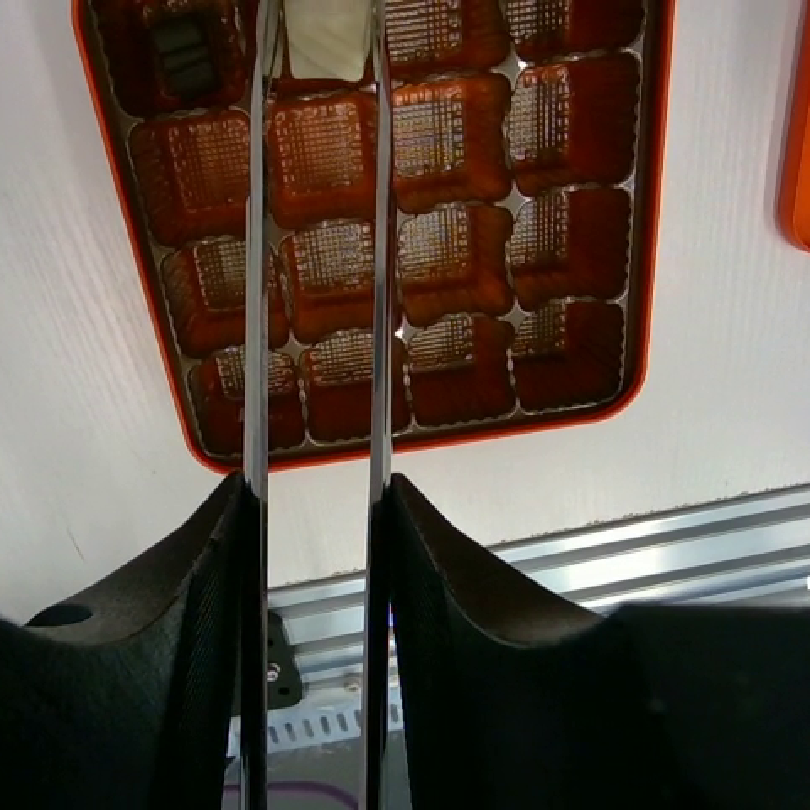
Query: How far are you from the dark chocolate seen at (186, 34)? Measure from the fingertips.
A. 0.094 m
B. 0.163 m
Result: B.
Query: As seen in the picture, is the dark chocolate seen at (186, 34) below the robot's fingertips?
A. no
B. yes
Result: A.
